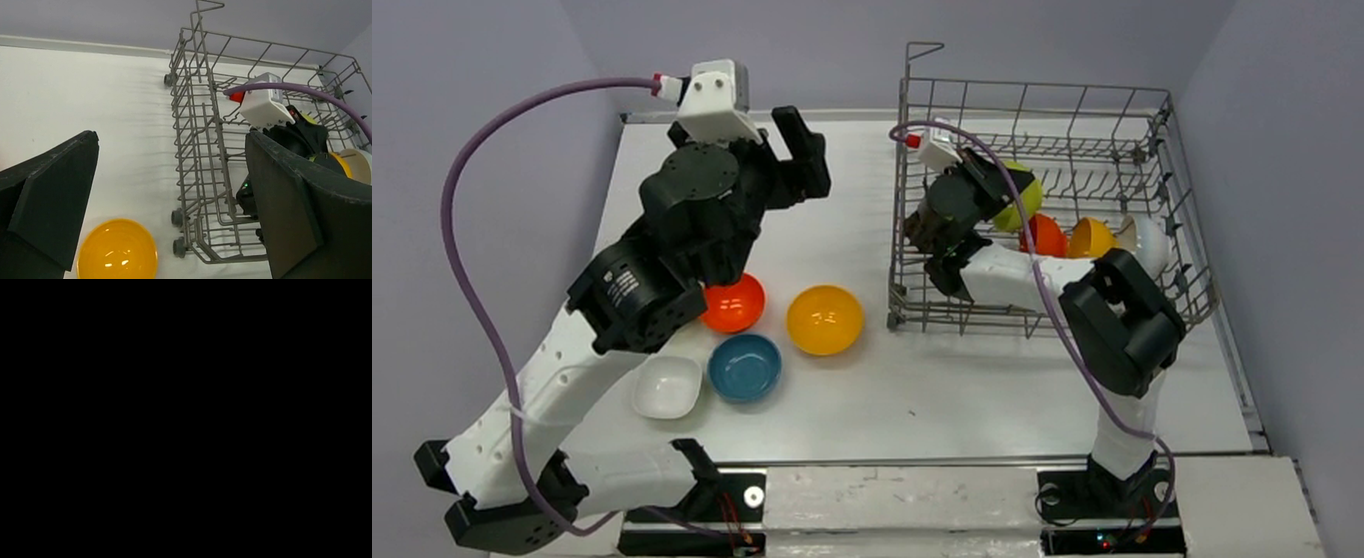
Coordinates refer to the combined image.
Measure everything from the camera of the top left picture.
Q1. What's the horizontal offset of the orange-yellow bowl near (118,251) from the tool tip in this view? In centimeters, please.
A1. left by 10.2 cm

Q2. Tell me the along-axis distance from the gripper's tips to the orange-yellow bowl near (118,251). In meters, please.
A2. about 0.032 m

